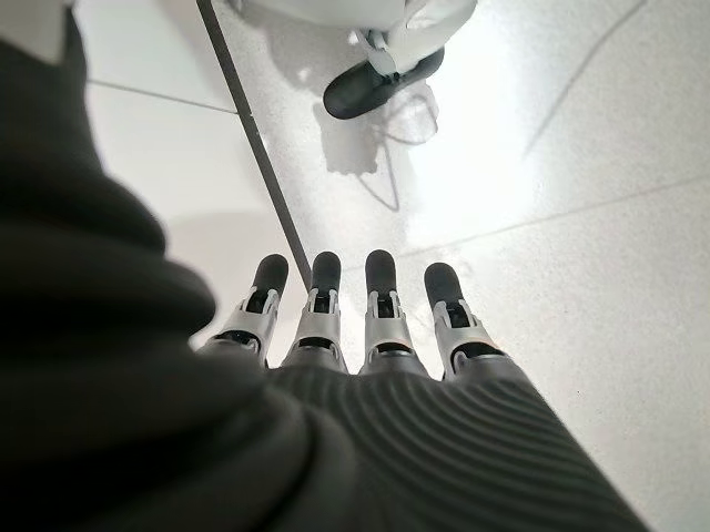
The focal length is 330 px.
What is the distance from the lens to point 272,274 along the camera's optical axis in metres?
0.128

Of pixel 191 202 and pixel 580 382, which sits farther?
pixel 580 382

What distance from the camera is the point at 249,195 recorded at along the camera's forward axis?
0.428m

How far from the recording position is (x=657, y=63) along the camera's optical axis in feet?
1.317

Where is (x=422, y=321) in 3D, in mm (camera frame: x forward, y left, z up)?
(577, -167, -93)

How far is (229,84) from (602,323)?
65.6cm

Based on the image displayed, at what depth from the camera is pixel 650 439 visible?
52.0 centimetres

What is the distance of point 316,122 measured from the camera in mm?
521

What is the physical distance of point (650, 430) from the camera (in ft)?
1.695

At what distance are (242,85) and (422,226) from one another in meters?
0.364

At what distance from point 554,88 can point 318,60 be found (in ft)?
1.070

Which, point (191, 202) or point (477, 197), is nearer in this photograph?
point (191, 202)

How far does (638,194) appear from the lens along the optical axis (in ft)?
1.475

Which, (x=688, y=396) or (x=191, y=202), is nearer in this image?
(x=191, y=202)

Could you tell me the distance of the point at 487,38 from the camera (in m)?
0.440

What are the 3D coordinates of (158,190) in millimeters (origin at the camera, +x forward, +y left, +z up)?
(296, 150, 70)

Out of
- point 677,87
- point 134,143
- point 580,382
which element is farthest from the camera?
point 580,382

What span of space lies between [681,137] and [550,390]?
407 millimetres

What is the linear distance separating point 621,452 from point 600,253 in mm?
345

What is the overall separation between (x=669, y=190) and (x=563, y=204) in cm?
12.7

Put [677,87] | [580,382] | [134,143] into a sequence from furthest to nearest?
[580,382] → [677,87] → [134,143]

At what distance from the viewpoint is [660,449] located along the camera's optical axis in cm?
51.8

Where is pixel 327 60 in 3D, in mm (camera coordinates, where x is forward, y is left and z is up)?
(491, -2, 309)
